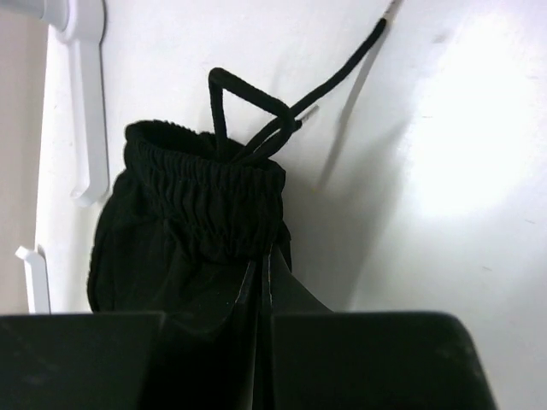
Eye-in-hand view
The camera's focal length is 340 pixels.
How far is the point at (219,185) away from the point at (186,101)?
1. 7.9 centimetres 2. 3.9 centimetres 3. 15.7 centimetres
3.
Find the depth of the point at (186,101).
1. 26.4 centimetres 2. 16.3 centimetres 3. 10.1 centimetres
1.
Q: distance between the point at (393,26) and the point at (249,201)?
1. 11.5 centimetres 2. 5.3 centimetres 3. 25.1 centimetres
1.
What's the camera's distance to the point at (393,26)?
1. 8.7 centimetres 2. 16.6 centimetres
2.
